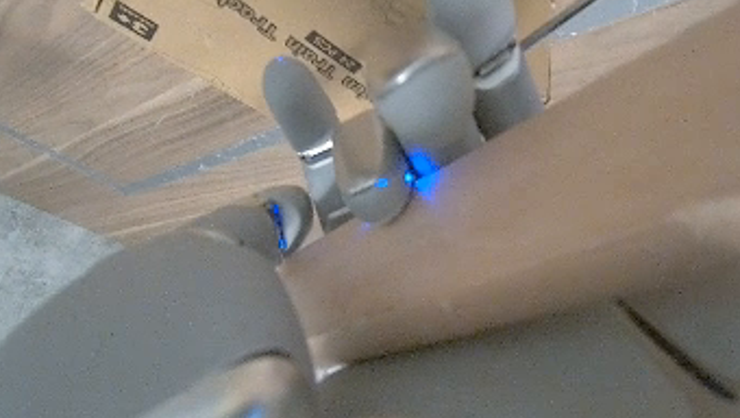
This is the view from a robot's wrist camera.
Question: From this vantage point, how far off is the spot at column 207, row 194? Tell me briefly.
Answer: Roughly 24in from the viewpoint.

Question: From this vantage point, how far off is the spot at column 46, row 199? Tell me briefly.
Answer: Roughly 28in from the viewpoint.

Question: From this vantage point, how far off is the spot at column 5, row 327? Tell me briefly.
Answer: Roughly 28in from the viewpoint.

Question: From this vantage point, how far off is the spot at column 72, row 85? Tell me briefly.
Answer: Roughly 18in from the viewpoint.

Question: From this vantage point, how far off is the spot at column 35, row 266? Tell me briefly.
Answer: Roughly 30in from the viewpoint.

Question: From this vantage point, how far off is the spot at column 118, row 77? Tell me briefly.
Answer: Roughly 17in from the viewpoint.

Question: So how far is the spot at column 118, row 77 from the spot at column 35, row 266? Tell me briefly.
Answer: Estimated: 19in.

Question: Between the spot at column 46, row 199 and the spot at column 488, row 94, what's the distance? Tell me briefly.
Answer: Best guess: 30in.

